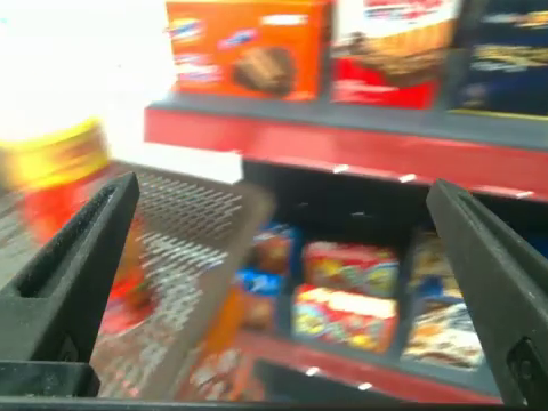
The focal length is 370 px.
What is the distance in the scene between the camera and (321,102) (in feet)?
1.350

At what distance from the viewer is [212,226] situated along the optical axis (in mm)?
387

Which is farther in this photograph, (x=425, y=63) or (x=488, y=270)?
(x=425, y=63)

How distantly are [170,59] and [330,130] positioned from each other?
20.2 cm

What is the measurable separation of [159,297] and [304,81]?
267 mm

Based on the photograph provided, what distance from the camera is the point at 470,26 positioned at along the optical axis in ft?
1.131

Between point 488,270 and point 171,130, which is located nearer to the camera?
point 488,270

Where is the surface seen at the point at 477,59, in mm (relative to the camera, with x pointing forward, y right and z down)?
(357, 187, -134)

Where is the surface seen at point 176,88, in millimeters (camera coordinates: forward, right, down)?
(443, -117, -140)

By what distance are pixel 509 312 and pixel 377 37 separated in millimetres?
340

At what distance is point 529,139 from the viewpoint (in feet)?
1.131

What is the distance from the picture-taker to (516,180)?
1.139 feet

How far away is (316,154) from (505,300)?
12.18 inches

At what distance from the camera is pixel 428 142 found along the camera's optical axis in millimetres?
357

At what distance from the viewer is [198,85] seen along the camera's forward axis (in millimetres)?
434

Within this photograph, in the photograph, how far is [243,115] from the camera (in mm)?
415

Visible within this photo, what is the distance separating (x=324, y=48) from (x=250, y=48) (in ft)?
0.253

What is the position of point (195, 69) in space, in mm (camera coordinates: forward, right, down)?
(424, -89, -155)

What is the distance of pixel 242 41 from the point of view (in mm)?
394

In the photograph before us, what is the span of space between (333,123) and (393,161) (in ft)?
0.226
